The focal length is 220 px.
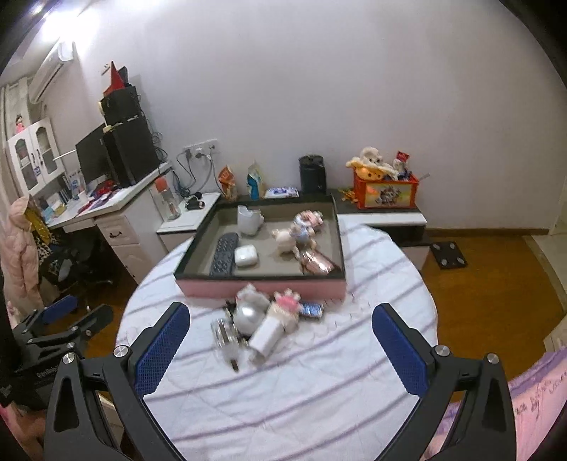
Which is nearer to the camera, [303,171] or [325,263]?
[325,263]

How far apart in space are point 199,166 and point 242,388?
51.27 inches

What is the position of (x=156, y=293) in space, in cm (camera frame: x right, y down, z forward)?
(-24.7, 10.2, 38.1)

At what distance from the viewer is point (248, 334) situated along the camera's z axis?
280mm

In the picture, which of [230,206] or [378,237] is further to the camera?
[230,206]

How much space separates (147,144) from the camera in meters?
1.052

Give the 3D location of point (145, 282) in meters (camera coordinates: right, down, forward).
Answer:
(-0.294, 0.086, 0.411)

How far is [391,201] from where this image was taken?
1006mm

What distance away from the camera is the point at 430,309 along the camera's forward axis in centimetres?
27.1

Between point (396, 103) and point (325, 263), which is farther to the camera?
point (396, 103)

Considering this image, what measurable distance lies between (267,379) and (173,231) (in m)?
1.074

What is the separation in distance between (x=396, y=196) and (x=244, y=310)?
1003 mm

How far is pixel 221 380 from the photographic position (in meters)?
0.244

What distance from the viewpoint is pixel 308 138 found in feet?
3.584

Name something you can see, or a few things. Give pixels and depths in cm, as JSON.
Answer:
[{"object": "remote", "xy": [223, 254], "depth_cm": 41.8}, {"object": "white case", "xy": [245, 255], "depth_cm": 40.0}, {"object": "pink-sided tray", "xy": [262, 288], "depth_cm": 32.1}, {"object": "striped round desk", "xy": [371, 277], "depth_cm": 34.1}]

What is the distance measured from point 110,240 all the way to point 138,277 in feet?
1.078

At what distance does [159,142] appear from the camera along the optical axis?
3.851 ft

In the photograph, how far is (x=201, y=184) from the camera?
1.341 meters
